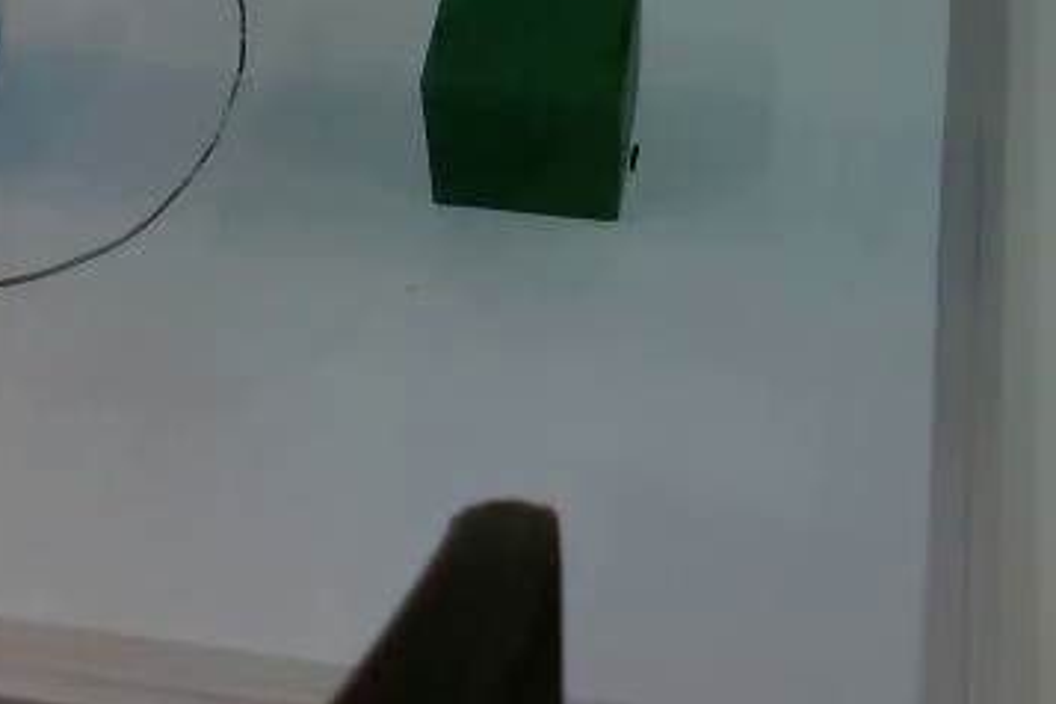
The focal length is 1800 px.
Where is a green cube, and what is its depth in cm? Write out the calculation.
Pixel: (533, 60)
Endpoints: (425, 69), (634, 90)
Span in the image = √((634 - 425)² + (90 - 69)²) = 210 px
Actual span ≈ 5.1 cm
Depth = focal length · actual span / span in the image = 1800 · 5.1 / 210 = 43.7 cm
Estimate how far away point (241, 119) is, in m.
0.49
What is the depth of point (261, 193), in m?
0.47
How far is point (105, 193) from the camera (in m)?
0.47
